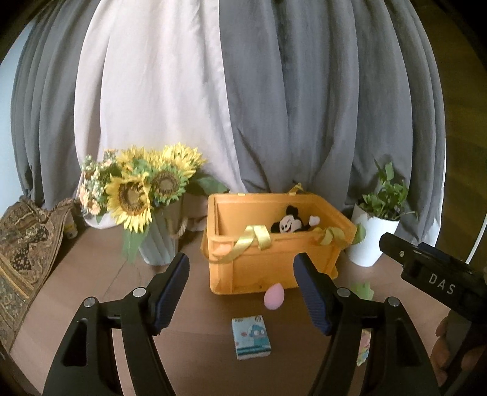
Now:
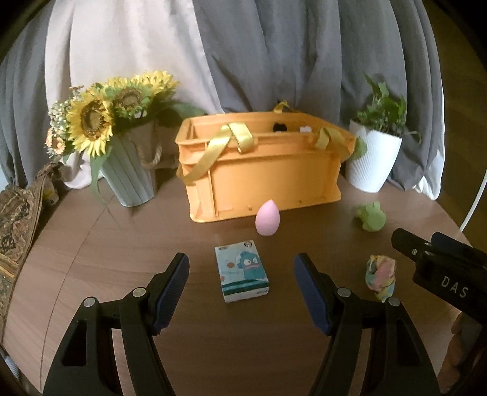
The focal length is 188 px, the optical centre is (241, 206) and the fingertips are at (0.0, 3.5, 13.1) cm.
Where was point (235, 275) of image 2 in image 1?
[247, 342]
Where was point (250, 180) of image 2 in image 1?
[264, 266]
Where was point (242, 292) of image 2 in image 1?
[251, 354]
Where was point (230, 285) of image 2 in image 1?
[243, 349]
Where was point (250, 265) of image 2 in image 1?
[258, 335]
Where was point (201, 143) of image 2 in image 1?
[229, 241]
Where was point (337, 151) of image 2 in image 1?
[338, 244]
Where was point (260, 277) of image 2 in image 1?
[265, 344]
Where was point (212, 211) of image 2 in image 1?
[230, 287]
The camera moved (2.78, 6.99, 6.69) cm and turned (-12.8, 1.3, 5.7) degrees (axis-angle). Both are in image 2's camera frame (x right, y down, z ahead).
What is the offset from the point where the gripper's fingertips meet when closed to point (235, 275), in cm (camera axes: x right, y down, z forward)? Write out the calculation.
Match in image 1: (247, 342)
Lens distortion: too large to triangulate
Estimated depth ≈ 20.2 cm
Right of the camera ≈ -0.6 cm
Down from the camera ≈ 7.8 cm
From the fingertips = (right, down, depth) − fingertips = (-0.6, 7.8, 20.2) − (0.0, 3.5, 13.1) = (-0.6, 4.3, 7.1) cm
If I closed now, would that point be between the fingertips? no
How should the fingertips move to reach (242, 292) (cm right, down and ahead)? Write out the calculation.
Match in image 1: (251, 354)
Lens distortion: too large to triangulate
Estimated depth ≈ 19.0 cm
Right of the camera ≈ 0.1 cm
Down from the camera ≈ 9.3 cm
From the fingertips = (right, down, depth) − fingertips = (0.1, 9.3, 19.0) − (0.0, 3.5, 13.1) = (0.1, 5.8, 5.9) cm
If I closed now, would that point be between the fingertips? no
